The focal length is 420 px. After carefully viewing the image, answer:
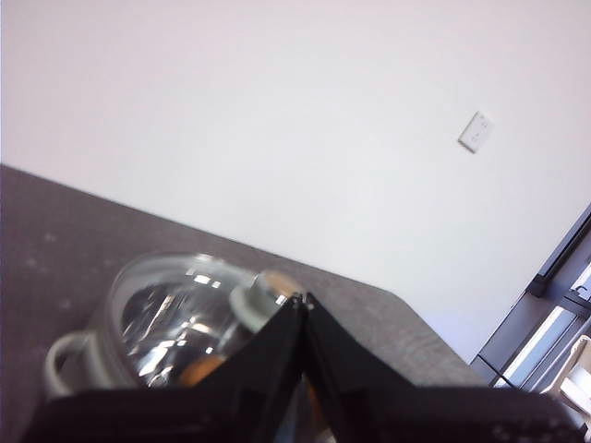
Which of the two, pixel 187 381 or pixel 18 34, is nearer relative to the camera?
pixel 187 381

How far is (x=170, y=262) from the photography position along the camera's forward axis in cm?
39.9

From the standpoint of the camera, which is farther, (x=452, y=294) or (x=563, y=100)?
(x=452, y=294)

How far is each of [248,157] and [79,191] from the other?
0.325 metres

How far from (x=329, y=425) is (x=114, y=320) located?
9.91 inches

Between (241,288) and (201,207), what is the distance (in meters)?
0.557

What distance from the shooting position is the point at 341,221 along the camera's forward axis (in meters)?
1.078

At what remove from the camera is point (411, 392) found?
0.056 m

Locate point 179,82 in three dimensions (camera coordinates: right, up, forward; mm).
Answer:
(-221, 252, 759)

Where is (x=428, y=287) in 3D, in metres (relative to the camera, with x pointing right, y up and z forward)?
(0.404, -0.210, 1.341)

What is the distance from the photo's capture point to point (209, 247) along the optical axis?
0.844 meters

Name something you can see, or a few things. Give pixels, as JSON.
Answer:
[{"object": "potato", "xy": [199, 371]}]

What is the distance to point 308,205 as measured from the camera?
1.010 meters

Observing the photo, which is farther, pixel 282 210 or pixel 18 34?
pixel 282 210

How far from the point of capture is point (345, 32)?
0.844m

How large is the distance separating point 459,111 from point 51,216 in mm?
917

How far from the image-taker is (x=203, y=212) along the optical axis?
906 millimetres

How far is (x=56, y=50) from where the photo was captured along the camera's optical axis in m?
0.655
